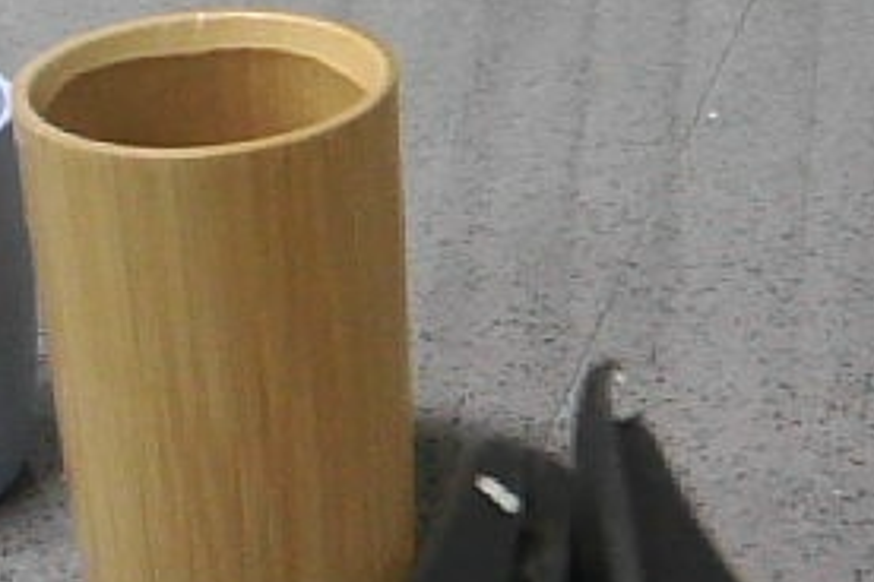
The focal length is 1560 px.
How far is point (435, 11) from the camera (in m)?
0.764
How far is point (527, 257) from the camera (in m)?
0.533
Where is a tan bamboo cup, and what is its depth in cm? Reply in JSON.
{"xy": [210, 150], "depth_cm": 30.6}
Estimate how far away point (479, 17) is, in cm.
75.4
